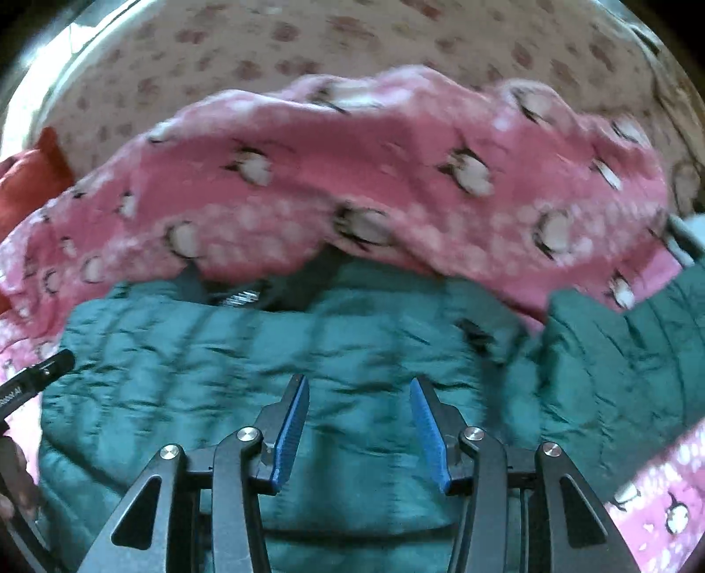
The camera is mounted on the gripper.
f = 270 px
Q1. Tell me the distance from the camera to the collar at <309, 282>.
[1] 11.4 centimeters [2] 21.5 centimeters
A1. 2

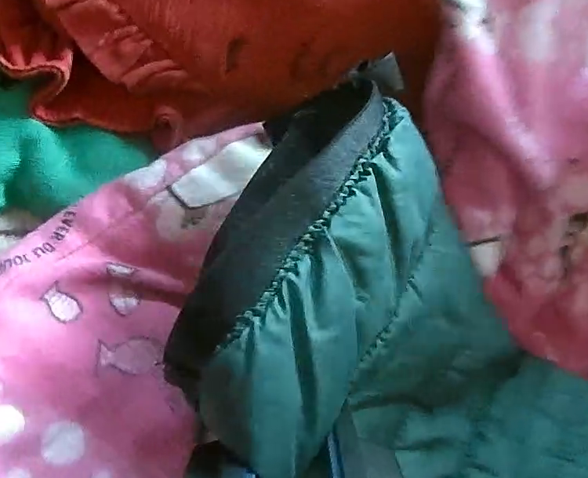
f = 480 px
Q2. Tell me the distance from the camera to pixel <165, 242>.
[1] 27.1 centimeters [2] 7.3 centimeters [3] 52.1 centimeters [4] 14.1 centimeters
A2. 4

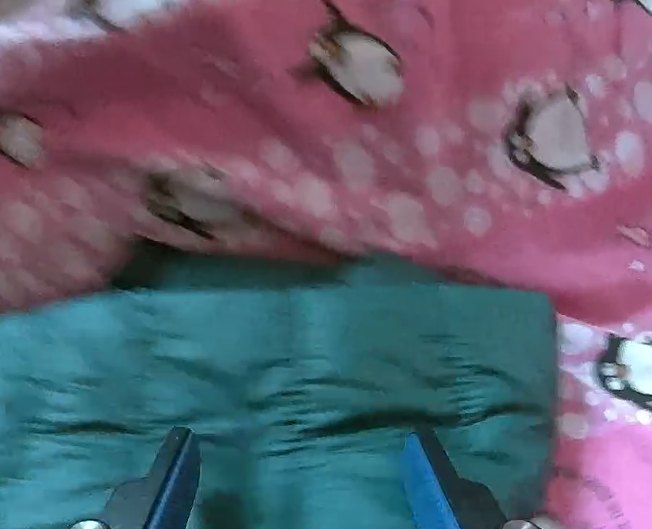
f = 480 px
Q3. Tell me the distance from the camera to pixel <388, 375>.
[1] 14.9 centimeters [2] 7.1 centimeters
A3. 1

